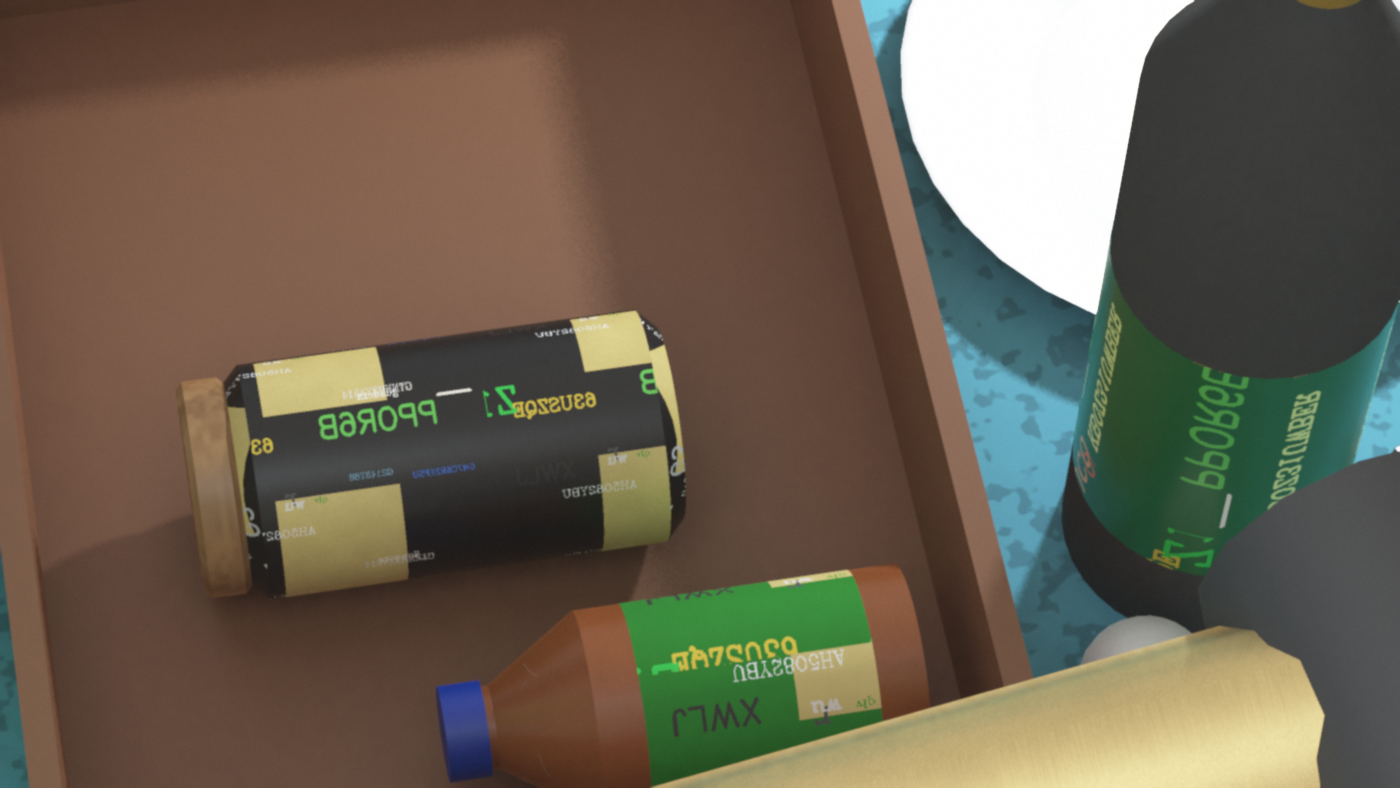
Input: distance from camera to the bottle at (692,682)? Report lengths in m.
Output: 1.38 meters
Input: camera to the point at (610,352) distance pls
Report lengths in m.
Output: 1.43 meters
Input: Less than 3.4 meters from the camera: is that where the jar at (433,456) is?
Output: yep
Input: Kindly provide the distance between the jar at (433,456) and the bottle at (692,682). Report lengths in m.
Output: 0.11 meters
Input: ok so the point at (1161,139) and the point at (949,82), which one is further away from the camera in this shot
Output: the point at (949,82)
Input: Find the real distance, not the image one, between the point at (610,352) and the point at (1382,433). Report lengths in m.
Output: 0.27 meters
